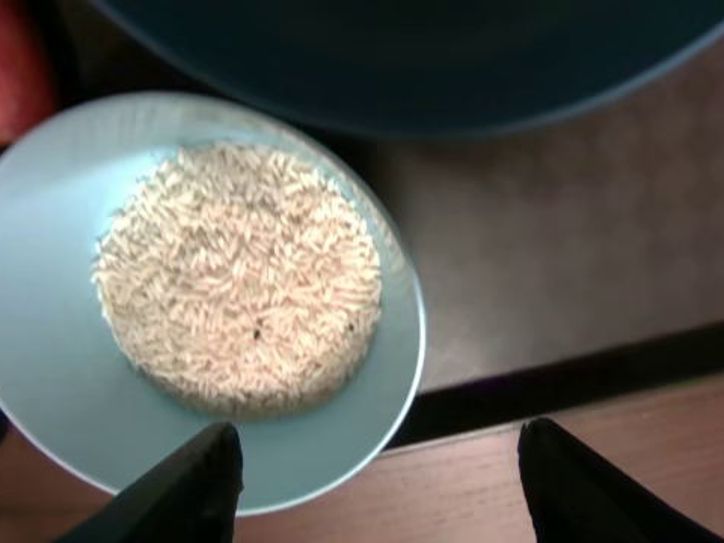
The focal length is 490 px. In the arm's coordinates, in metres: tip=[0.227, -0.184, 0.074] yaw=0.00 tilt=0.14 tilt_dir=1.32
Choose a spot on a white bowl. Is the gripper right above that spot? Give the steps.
White bowl: at (17, 302)
Where the gripper would land: (370, 312)
Offset right in the picture ≈ -0.097 m
Offset up in the picture ≈ 0.011 m
Picture right, in the arm's axes = (cos(yaw), sin(yaw)) = (cos(0.00), sin(0.00)) = (1.000, 0.000)
Picture up, in the arm's axes = (-sin(yaw), cos(yaw)) = (0.000, 1.000)
Move = offset right * picture right + offset up * picture up = -0.097 * (1.000, 0.000) + 0.011 * (0.000, 1.000) = (-0.097, 0.011) m
Goal = tip + move = (0.227, -0.184) + (-0.097, 0.011) = (0.130, -0.173) m
Length of the move = sqrt((-0.097)^2 + 0.011^2) = 0.098 m
Lined up (within 0.02 m)? 0.098 >= 0.02, so no
